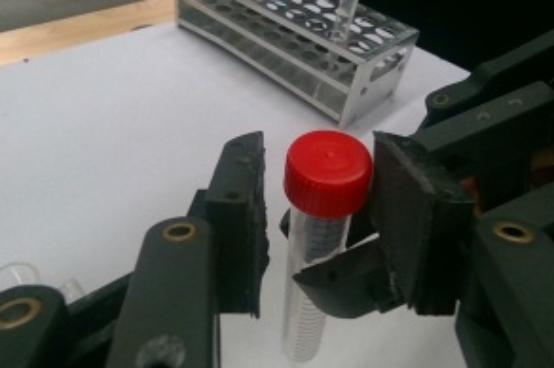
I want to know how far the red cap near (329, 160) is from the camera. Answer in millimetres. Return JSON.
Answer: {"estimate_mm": 107}
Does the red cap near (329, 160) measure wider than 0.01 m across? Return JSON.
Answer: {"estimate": true}
